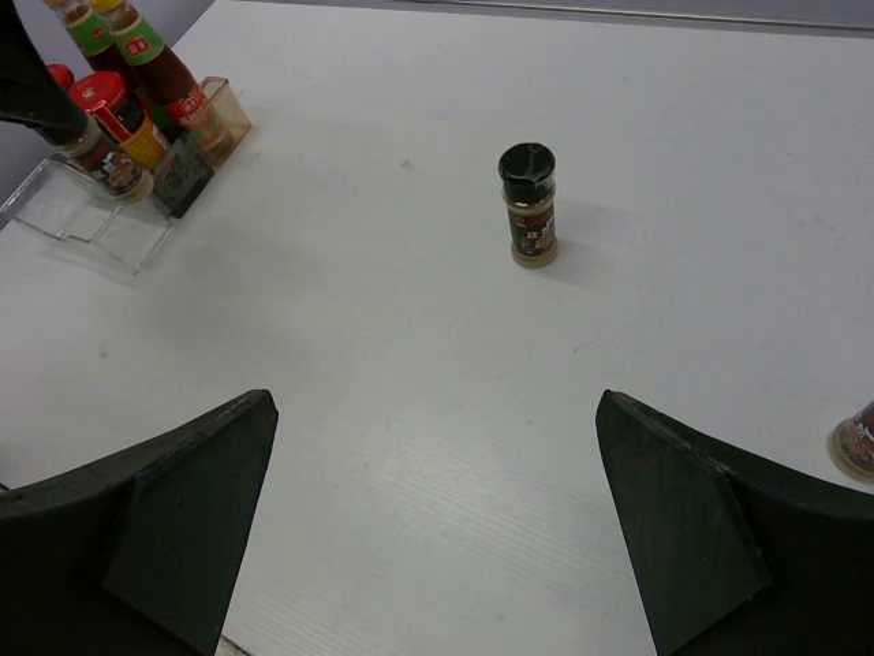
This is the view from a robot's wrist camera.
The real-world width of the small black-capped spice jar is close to 1.3 inches.
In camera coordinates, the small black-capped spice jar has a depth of 14.9 inches.
